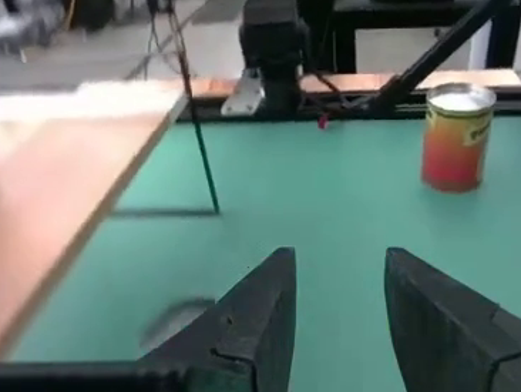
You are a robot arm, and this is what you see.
How far are the gripper fingertips from the can at (x=460, y=103)?
Answer:
~394 millimeters.
